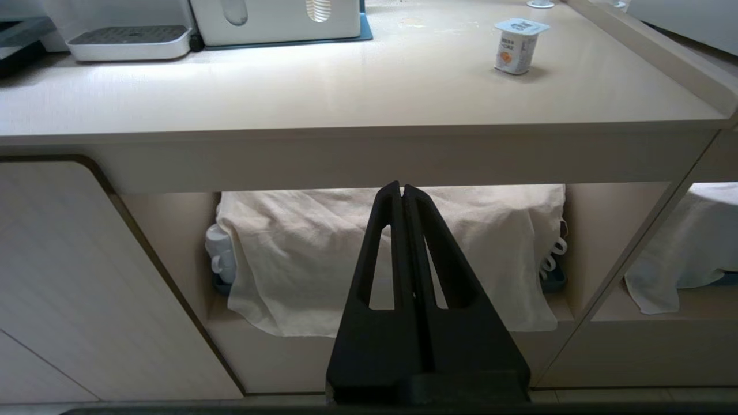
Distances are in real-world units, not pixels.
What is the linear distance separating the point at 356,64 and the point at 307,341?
598mm

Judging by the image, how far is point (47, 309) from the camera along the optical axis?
2.370 ft

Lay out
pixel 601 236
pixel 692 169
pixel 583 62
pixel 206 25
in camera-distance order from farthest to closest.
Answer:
1. pixel 601 236
2. pixel 206 25
3. pixel 583 62
4. pixel 692 169

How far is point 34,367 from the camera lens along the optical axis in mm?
907

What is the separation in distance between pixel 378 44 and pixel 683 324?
883 mm

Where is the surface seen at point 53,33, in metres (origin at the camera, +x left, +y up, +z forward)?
(0.530, 0.300, 0.626)

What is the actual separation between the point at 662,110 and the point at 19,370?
140.5cm

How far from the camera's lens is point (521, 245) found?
75.5 centimetres

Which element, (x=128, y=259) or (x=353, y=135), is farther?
(x=128, y=259)

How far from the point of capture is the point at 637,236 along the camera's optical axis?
0.617 m

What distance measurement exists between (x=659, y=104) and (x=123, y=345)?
1.075 metres

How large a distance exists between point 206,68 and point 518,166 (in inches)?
19.53

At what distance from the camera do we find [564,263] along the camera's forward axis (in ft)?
2.709

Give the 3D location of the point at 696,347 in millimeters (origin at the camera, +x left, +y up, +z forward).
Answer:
(-787, -326, 897)

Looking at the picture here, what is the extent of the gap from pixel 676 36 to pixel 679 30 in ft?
0.053

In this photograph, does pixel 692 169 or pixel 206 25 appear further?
pixel 206 25

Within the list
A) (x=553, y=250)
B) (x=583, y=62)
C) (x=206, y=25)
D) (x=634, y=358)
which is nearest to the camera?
(x=583, y=62)

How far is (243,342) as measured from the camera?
0.857 m

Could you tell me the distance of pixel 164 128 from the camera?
0.462 meters

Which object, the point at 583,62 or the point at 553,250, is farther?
the point at 553,250

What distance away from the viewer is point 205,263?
2.626 ft

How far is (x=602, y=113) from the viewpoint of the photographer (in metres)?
0.467

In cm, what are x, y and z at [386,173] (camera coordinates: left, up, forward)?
(-2.3, 5.2, 50.5)
